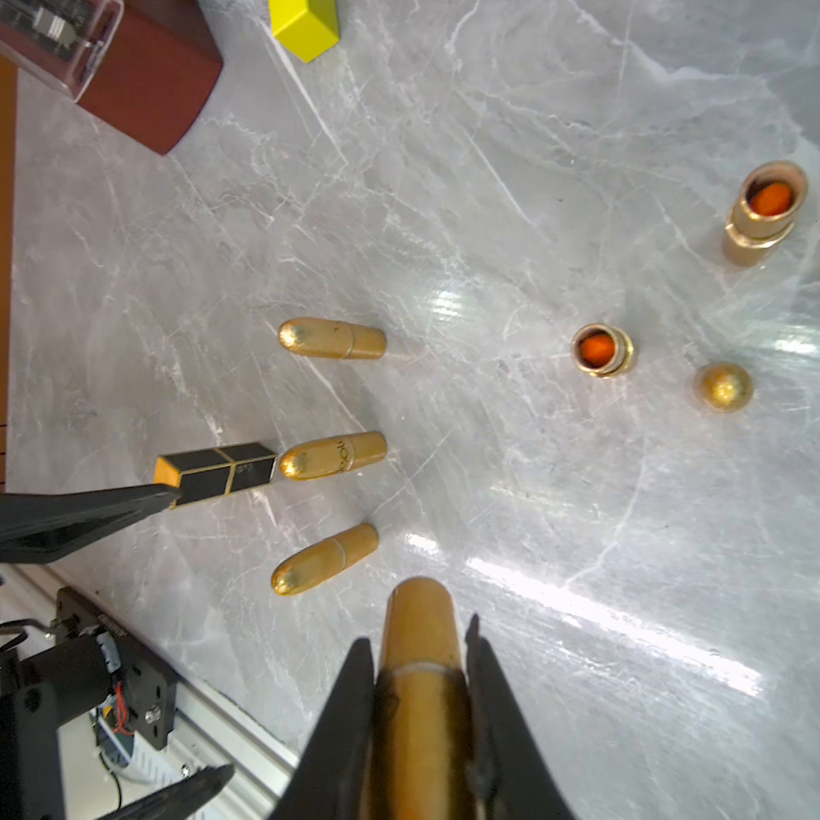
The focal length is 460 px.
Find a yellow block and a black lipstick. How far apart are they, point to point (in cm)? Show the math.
Yellow block: pixel (304, 25), depth ≈ 27.3 cm
Black lipstick: pixel (219, 469), depth ≈ 28.5 cm
Difference across the image ≈ 25.4 cm
Depth difference = 28.5 - 27.3 = 1.2 cm
Distance = sqrt(difference across the image^2 + depth difference^2) = sqrt(25.4^2 + 1.2^2) = 25.4 cm
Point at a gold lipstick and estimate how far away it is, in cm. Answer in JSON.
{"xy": [418, 717], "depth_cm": 7.5}
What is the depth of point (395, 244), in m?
0.272
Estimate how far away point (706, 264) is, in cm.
19.4
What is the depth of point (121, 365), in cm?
42.5
